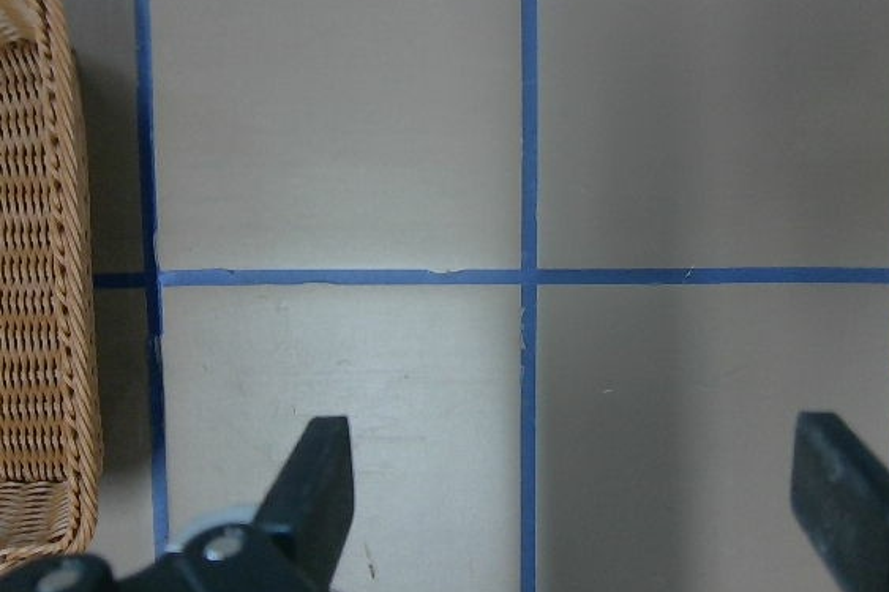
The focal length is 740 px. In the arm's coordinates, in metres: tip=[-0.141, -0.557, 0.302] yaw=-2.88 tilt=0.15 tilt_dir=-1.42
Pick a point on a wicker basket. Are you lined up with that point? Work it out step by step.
Wicker basket: pixel (51, 428)
Spot straight below the gripper: (540, 285)
Offset right in the picture ≈ -0.311 m
Offset up in the picture ≈ -0.084 m
Picture right, in the arm's axes = (cos(yaw), sin(yaw)) = (cos(-2.88), sin(-2.88)) = (-0.966, -0.259)
Picture up, in the arm's axes = (-sin(yaw), cos(yaw)) = (0.259, -0.966)
Move = offset right · picture right + offset up · picture up = -0.311 · (-0.966, -0.259) + (-0.084) · (0.259, -0.966) = (0.279, 0.162) m
New position = tip + move = (-0.141, -0.557) + (0.279, 0.162) = (0.138, -0.395) m
Length of the move = √(0.279² + 0.162²) = 0.323 m
Lined up (within 0.02 m)? 0.323 ≥ 0.02, so no
